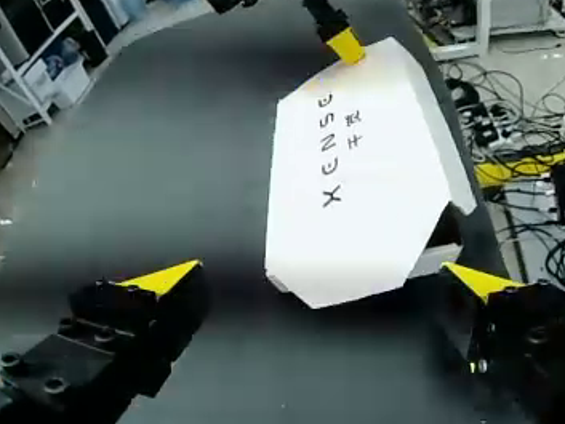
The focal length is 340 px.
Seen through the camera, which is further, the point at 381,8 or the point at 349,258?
the point at 381,8

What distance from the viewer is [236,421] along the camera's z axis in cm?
22.8

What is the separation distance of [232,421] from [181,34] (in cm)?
71.2

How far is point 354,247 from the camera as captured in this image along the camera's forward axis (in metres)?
0.200

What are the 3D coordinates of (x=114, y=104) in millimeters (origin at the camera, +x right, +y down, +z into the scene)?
(-322, -185, 559)

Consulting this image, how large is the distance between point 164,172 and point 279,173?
0.614 feet

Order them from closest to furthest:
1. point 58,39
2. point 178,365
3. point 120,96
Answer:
point 178,365
point 120,96
point 58,39

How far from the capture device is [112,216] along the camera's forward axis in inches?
15.31

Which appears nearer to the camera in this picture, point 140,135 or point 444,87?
point 444,87

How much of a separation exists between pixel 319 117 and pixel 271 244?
0.115 m

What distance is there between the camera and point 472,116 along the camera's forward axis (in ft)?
3.802

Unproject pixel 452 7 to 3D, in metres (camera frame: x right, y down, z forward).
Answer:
(0.965, -1.149, 1.492)

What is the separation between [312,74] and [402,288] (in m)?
0.302

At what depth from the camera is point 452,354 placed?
20.7cm

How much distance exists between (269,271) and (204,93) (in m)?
0.333

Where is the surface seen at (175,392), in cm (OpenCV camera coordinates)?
(-9.5, 15.9, 25.3)

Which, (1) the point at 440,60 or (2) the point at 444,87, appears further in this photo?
(1) the point at 440,60

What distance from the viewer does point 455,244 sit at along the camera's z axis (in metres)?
0.210

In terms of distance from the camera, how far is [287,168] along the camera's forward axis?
0.918ft

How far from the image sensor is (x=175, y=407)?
0.805 feet

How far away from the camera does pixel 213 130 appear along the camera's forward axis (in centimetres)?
41.5

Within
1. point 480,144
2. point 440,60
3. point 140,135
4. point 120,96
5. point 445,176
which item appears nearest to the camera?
point 445,176

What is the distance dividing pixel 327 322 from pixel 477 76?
61.55 inches
